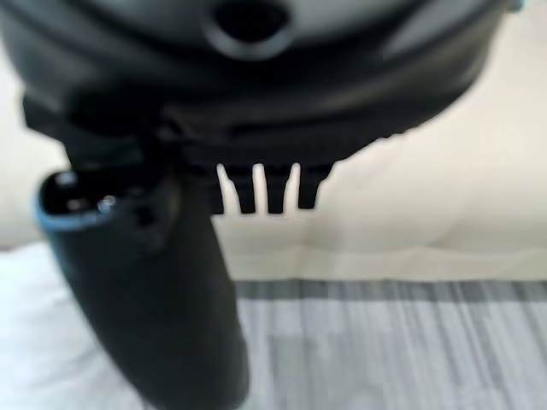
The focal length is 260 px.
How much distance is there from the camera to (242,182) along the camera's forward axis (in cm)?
10.3

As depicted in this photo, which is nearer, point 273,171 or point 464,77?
point 464,77

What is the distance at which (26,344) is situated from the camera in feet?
1.17

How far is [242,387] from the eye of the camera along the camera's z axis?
0.374 ft

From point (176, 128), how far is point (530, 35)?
502 mm

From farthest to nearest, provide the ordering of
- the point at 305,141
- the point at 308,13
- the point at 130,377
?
the point at 130,377
the point at 305,141
the point at 308,13

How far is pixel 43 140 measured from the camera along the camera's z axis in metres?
0.31

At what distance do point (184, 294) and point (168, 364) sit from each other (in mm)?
29

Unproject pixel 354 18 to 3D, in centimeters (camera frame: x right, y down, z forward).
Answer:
(1.4, -3.3, 4.3)

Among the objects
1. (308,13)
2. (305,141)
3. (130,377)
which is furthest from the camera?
(130,377)

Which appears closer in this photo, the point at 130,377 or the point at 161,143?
the point at 161,143

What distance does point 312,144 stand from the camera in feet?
0.22

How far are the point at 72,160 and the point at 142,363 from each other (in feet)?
0.21

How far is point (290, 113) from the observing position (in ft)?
0.18

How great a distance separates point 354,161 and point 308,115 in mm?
231

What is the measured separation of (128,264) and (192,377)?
54mm

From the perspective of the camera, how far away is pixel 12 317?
350 millimetres

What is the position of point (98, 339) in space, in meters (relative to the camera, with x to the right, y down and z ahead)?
(-0.051, 0.037, 0.076)

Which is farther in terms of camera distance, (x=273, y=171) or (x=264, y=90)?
(x=273, y=171)

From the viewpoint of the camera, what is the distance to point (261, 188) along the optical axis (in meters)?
0.28

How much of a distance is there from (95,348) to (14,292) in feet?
0.47

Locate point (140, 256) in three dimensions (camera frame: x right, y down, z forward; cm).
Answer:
(-3.2, 1.0, 6.3)

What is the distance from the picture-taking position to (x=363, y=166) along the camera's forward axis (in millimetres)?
272
